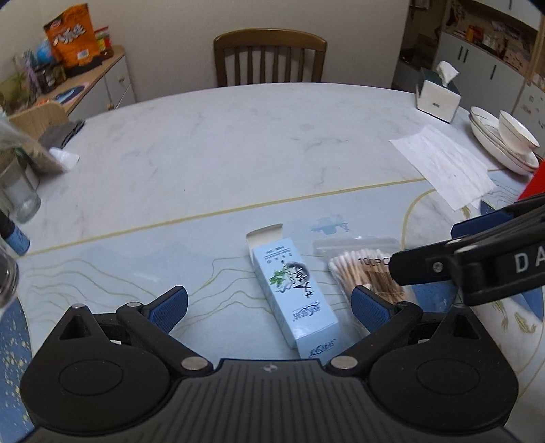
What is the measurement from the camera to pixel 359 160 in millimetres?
294

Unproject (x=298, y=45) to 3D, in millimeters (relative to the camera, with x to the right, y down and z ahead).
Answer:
(111, -725, 825)

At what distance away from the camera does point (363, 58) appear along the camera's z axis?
98.5cm

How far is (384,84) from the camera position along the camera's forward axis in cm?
112.1

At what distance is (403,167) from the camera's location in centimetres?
29.4

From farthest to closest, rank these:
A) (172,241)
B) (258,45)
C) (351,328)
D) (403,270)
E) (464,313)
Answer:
(258,45) > (172,241) > (351,328) > (403,270) > (464,313)

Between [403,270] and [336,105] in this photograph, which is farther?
[336,105]

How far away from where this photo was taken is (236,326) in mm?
172

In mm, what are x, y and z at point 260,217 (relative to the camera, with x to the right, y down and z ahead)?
(-9, -9, 234)

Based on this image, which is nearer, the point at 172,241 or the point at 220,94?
the point at 172,241

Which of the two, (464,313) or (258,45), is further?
(258,45)

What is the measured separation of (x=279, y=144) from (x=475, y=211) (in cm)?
27.4

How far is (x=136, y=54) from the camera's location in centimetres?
73.5

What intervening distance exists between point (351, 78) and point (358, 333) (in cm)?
125.9

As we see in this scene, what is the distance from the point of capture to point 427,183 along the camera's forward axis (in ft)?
0.913

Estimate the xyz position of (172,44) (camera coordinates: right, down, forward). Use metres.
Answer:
(-0.381, -0.717, 0.756)

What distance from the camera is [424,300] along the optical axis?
18.4 cm

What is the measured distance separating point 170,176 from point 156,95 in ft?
2.949

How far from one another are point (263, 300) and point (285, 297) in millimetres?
37

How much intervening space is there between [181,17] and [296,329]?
1.067m

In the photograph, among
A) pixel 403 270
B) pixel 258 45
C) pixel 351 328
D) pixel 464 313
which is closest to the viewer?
pixel 464 313

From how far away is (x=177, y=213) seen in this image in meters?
0.234

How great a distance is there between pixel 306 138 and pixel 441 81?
14.35 inches
